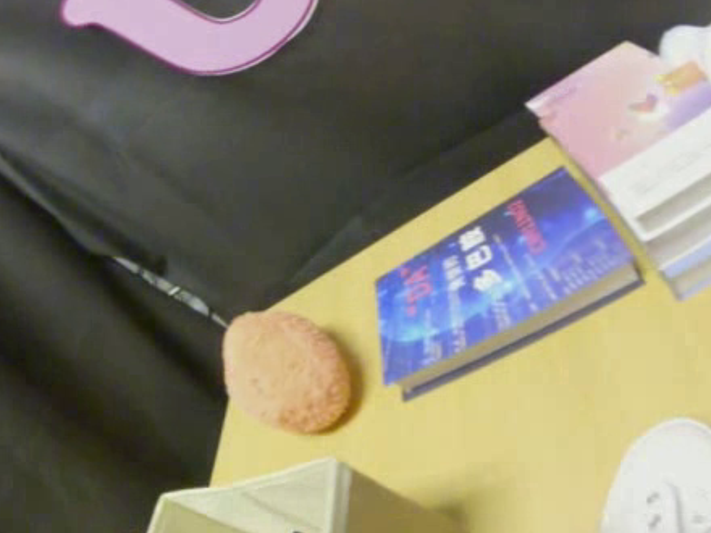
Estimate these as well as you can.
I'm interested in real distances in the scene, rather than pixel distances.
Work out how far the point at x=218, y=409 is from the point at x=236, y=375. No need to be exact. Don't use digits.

Two hundred ninety-seven millimetres

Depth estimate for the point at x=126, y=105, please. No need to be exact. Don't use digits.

Six hundred eighty-nine millimetres

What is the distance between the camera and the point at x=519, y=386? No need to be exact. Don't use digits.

Four hundred twenty-seven millimetres

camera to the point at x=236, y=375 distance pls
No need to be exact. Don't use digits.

Five hundred forty-seven millimetres

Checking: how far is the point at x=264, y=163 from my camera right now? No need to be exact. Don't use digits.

Seven hundred fifty-one millimetres

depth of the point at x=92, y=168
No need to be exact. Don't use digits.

Seven hundred forty-three millimetres

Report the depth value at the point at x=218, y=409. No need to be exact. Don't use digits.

Seven hundred ninety-nine millimetres

